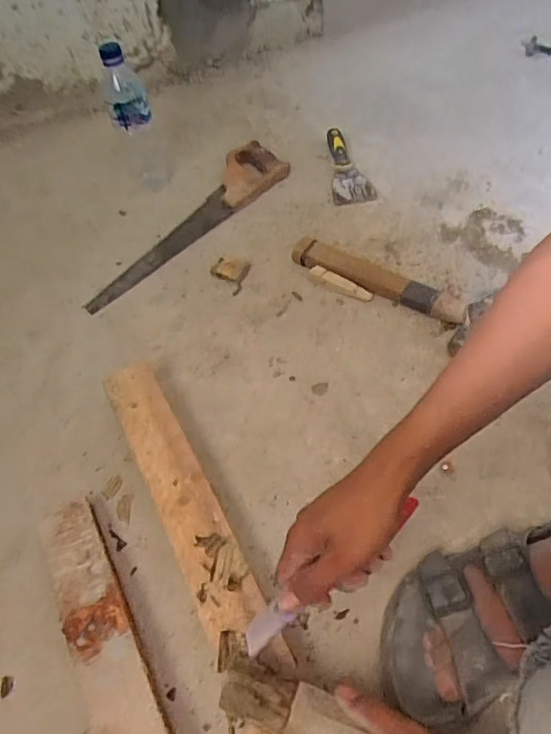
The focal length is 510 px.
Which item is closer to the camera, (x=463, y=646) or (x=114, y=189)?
(x=463, y=646)

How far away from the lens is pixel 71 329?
0.718 meters

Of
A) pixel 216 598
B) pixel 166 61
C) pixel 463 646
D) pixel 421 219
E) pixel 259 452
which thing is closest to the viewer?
pixel 463 646

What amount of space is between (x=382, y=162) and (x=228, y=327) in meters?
0.439

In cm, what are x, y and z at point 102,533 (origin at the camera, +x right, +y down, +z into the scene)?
(-17.8, 17.1, 52.1)

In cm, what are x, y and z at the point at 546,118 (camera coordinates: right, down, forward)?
(50.0, -46.0, 93.7)

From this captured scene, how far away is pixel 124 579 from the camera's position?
0.511 meters

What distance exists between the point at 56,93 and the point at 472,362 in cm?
102.9

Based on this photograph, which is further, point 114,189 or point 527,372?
point 114,189

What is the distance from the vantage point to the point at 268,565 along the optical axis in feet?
1.665

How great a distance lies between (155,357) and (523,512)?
0.469 metres

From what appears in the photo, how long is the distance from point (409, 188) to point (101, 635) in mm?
771

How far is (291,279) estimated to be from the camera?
29.39 inches

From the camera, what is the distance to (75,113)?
1.052 metres

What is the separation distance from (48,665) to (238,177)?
725mm

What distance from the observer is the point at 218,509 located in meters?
0.507

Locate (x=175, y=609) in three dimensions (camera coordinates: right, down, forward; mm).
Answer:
(-96, 232, 486)

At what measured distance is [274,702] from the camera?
37.3 cm

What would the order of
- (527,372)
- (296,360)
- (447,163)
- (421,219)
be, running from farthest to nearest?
(447,163) > (421,219) > (296,360) > (527,372)

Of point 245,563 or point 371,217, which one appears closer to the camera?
point 245,563

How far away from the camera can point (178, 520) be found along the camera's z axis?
0.503 meters

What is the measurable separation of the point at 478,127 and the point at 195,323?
66.1 cm

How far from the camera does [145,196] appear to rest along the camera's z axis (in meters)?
0.887
